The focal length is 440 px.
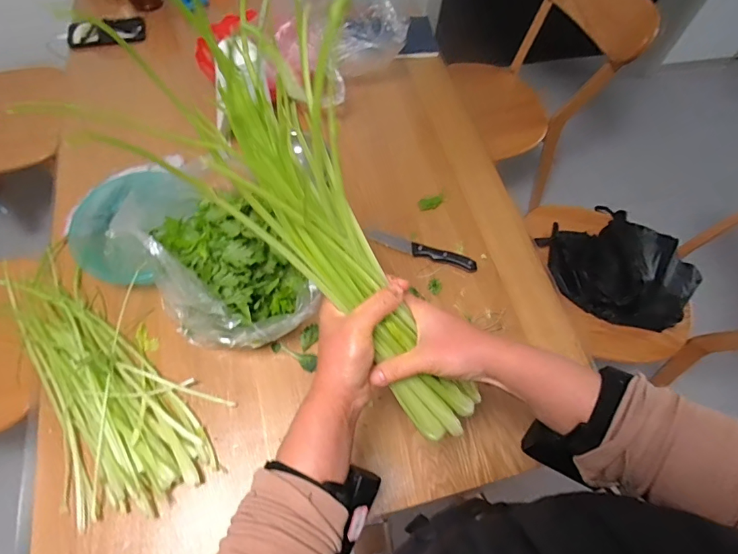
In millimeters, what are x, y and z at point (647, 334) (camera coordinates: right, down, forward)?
(634, 132, 1027)

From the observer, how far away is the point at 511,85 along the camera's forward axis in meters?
1.339

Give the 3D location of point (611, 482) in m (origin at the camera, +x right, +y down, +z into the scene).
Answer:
(0.191, 0.162, 0.354)

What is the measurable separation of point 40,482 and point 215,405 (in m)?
0.230

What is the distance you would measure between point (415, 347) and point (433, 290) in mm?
322

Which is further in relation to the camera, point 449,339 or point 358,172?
point 358,172

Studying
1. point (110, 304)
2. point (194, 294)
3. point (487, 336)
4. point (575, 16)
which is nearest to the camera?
point (487, 336)

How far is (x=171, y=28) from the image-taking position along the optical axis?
1000 mm

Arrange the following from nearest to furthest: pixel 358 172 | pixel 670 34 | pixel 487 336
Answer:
1. pixel 487 336
2. pixel 358 172
3. pixel 670 34

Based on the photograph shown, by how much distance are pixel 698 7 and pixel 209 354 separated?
250.5 cm

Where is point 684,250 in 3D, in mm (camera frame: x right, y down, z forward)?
(1408, -117, 2011)

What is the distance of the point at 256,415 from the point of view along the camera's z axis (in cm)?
61.9

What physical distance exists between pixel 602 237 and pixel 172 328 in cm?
93.8

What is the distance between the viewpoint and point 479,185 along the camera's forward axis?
831 mm

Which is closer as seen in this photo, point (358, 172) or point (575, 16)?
point (358, 172)

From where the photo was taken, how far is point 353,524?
1.236 feet

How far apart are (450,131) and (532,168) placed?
102.5 cm

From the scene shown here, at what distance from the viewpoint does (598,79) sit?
1197 millimetres

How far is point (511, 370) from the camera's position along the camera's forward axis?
1.243ft

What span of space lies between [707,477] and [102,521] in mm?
633

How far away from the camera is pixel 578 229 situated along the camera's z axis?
1117mm

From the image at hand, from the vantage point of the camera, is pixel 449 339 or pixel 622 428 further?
pixel 449 339

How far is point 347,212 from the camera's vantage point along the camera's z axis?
38.4cm
